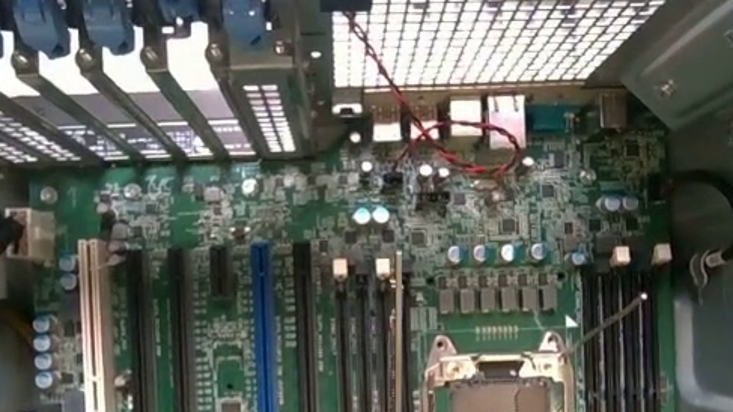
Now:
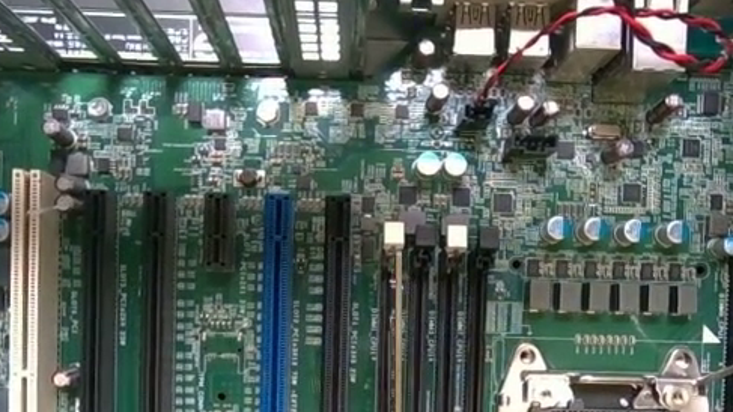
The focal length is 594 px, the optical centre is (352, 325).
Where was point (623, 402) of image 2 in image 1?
[512, 372]
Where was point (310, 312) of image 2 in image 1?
[288, 323]
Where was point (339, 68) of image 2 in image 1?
[296, 154]
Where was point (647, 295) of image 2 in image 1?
[522, 296]
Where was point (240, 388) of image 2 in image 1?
[242, 380]
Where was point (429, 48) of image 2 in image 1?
[356, 138]
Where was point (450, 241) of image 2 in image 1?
[378, 269]
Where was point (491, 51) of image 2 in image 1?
[399, 138]
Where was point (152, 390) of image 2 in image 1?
[182, 385]
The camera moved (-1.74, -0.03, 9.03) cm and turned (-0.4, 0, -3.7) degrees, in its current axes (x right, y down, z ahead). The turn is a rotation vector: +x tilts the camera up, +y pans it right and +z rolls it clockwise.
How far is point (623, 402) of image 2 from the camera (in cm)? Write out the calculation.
In image 1: (512, 372)
Lens distortion: small
With the camera's turn undone = (512, 372) rotated by (0.4, 0, 3.7) degrees = (509, 378)
Parallax in x = 509 - 623 = -114 px
Pixels from centre = 509 - 352 = 157 px
Depth = (focal length * move right - pixels from centre * move ahead) / parallax = (594 * (-1.74) - 157 * 9.03) / (-114) = (-1033.56 - 1417.71) / (-114) = -2451.27 / (-114) = 21.5 cm
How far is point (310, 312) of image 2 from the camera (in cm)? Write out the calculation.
In image 1: (288, 323)
Lens distortion: small
With the camera's turn undone = (288, 323) rotated by (0.4, 0, 3.7) degrees = (288, 315)
Parallax in x = 288 - 310 = -22 px
Pixels from centre = 288 - 352 = -64 px
Depth = (focal length * move right - pixels from centre * move ahead) / parallax = (594 * (-1.74) - (-64) * 9.03) / (-22) = (-1033.56 - (-577.92)) / (-22) = -455.64 / (-22) = 20.7 cm
